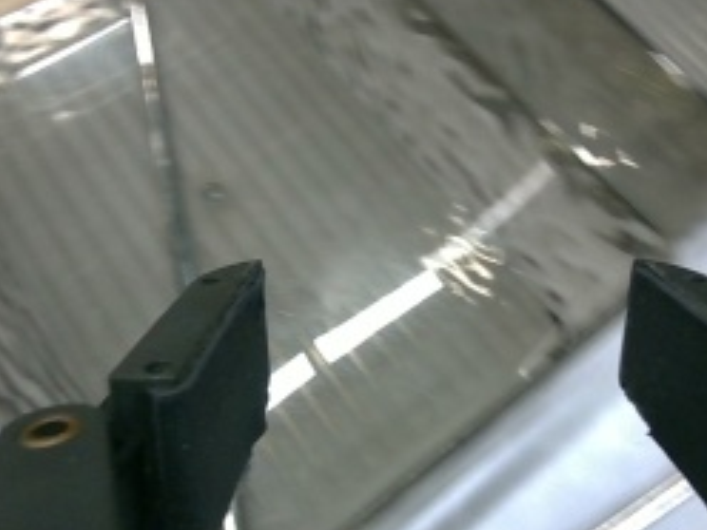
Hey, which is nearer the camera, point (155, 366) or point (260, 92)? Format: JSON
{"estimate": "point (155, 366)"}
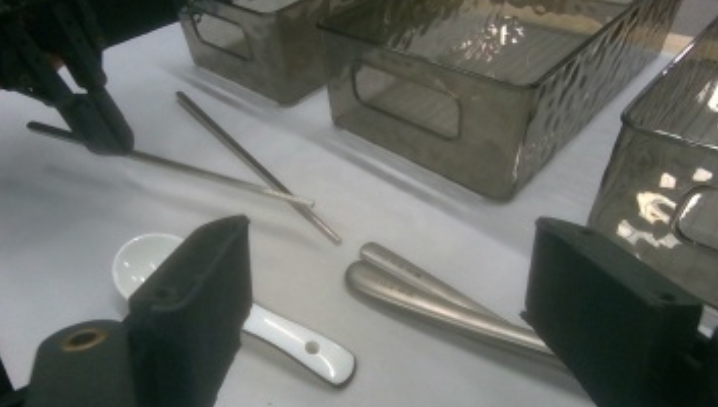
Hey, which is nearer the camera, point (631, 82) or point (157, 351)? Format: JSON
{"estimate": "point (157, 351)"}
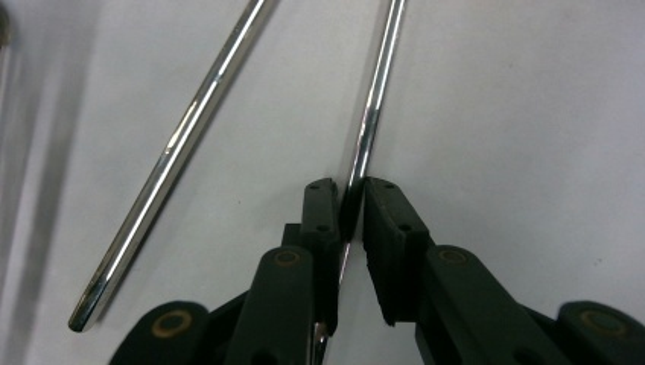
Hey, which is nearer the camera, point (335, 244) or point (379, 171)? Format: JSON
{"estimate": "point (335, 244)"}
